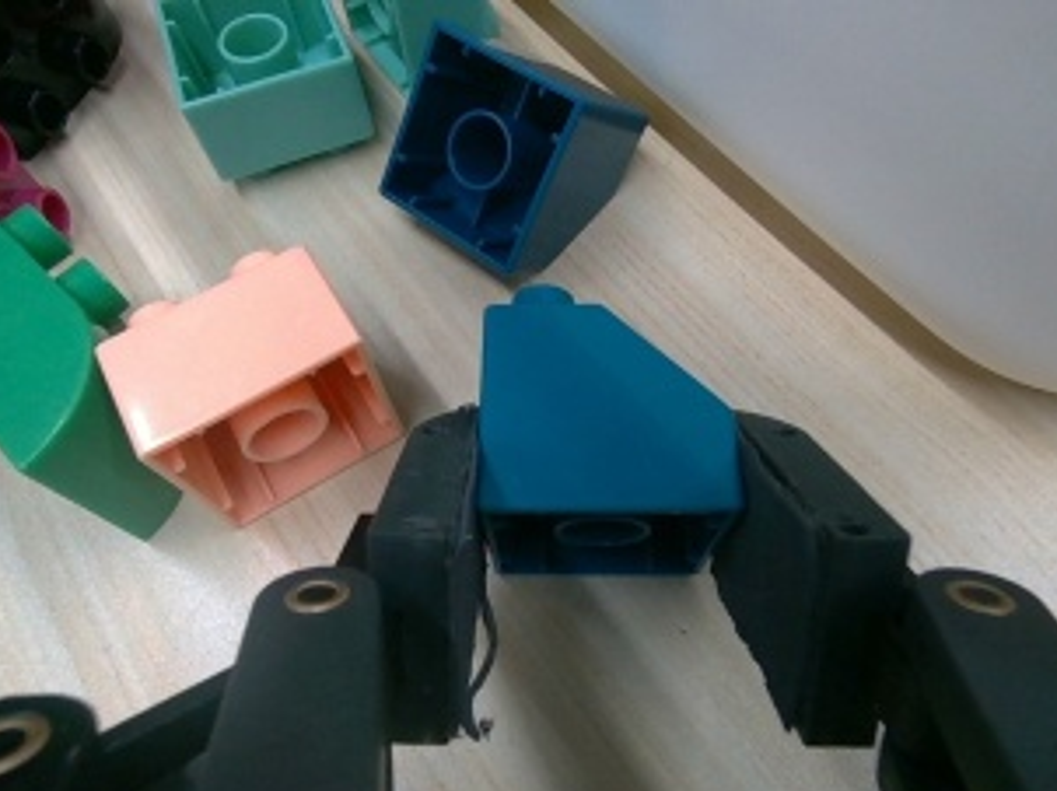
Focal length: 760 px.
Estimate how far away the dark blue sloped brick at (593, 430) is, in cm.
8.6
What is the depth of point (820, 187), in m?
0.117
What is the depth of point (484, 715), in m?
0.109
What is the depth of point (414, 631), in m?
0.069
